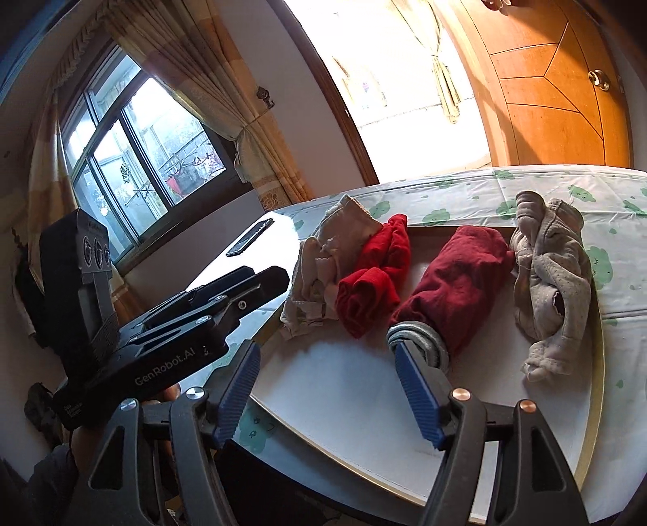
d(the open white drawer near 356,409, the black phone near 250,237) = 56.0 centimetres
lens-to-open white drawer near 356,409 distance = 17.3 centimetres
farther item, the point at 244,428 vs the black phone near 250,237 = the black phone near 250,237
